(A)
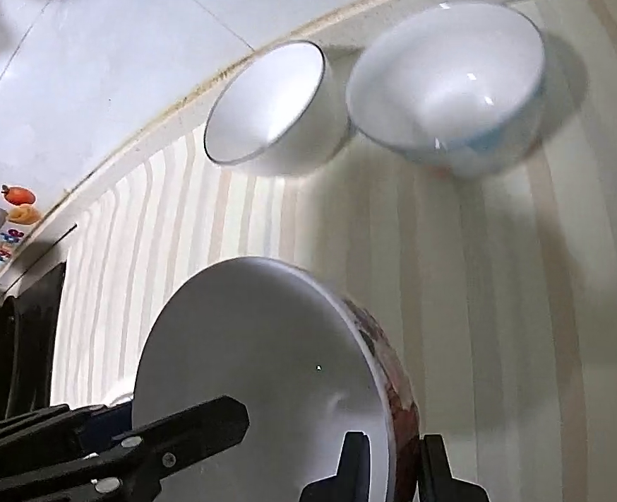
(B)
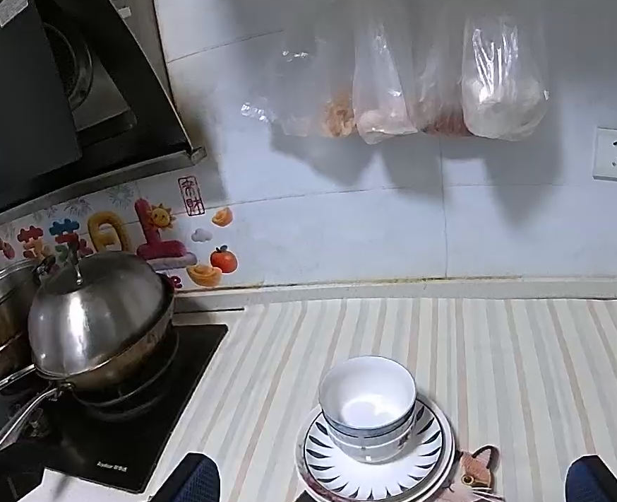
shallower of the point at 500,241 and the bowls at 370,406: bowls at 370,406
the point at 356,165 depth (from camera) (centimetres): 74.1
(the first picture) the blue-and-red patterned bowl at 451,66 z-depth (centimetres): 27.0
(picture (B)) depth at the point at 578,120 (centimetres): 59.2
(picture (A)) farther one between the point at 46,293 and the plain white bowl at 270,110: point at 46,293
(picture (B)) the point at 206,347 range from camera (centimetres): 83.4
